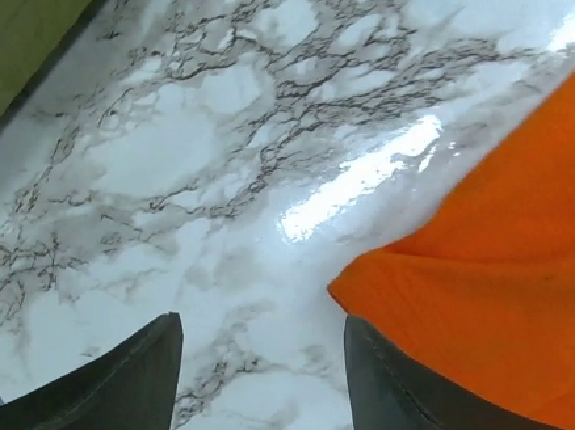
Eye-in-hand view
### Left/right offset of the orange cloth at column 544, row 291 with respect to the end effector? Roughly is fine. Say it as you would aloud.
right: four inches

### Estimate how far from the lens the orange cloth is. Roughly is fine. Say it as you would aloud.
eight inches

